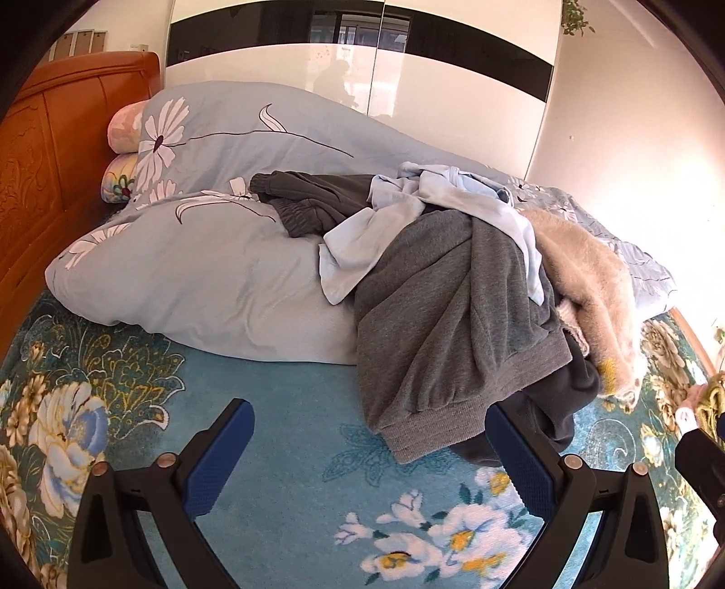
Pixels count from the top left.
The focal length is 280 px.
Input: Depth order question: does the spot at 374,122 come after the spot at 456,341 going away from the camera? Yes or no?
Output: Yes.
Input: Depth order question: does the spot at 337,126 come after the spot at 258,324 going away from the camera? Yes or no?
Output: Yes.
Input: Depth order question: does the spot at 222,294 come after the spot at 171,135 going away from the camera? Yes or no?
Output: No.
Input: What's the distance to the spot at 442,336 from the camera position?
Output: 22.5 cm.
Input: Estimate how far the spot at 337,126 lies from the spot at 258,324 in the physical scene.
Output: 55.5 cm.
